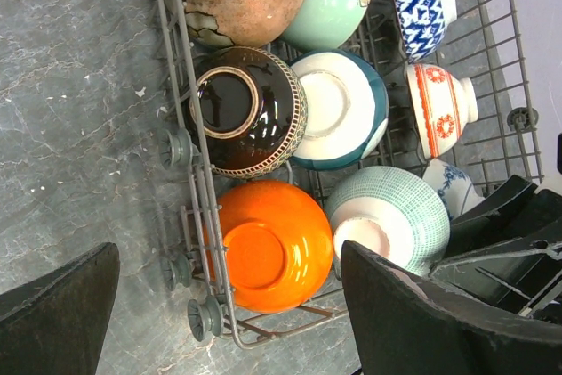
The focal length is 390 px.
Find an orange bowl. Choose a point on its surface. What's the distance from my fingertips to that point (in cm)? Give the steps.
Where the fingertips would meet: at (227, 249), depth ≈ 14.9 cm
Orange bowl: at (275, 224), depth ≈ 29.5 cm
Forward = object depth - fingertip depth = 29.5 - 14.9 = 14.6 cm
Right of the fingertips ≈ 3.4 cm
Down from the fingertips ≈ -0.1 cm
Distance = √(forward² + right² + down²) = √(14.6² + 3.4² + (-0.1)²) = 15.0 cm
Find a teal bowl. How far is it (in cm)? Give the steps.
Location: (385, 208)
Edge pixels: (326, 202), (449, 231)
Size in the image = √((449 - 326)² + (231 - 202)²) = 126 px
Actual size ≈ 10.1 cm
Depth = focal length · actual size / size in the image = 390 · 10.1 / 126 = 31.3 cm
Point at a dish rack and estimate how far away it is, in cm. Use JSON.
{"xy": [489, 164], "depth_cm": 56.3}
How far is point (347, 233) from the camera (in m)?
0.32
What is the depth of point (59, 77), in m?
0.31
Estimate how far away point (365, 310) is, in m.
0.12
